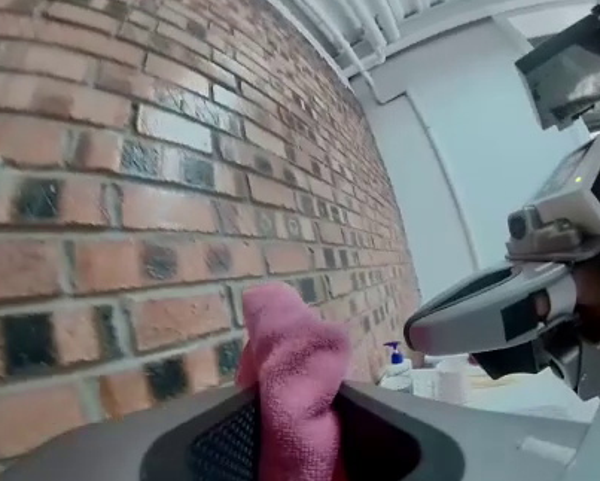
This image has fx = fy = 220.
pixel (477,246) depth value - 1.141 metres
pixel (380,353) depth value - 0.591 metres
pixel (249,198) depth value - 0.351 metres
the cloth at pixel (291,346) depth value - 0.089 metres
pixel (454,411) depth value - 0.054 metres
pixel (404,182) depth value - 1.440 metres
